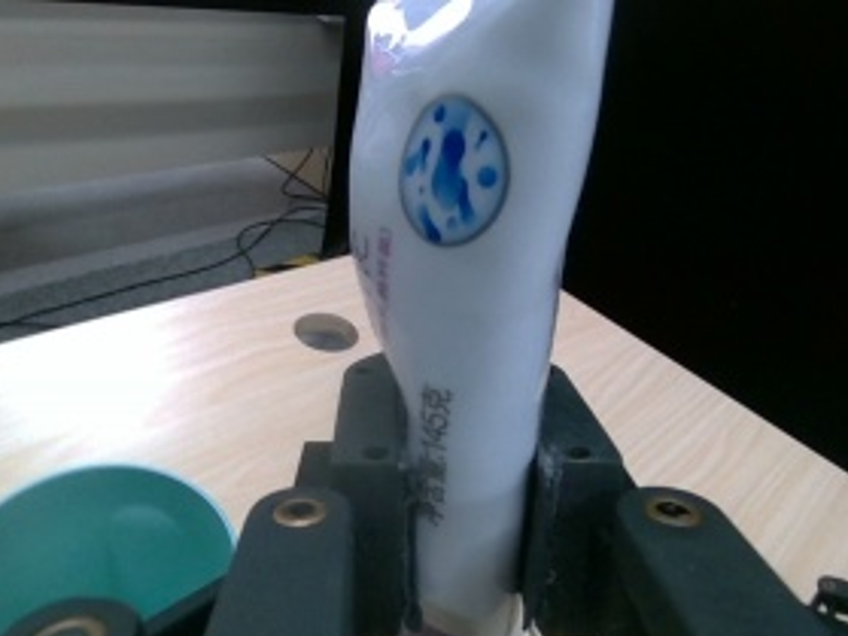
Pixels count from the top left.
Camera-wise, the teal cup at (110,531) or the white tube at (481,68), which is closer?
white tube
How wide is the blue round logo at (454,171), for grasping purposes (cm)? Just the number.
1.1
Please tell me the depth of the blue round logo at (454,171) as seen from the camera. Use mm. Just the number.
67
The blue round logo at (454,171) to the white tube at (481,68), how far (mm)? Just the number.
10
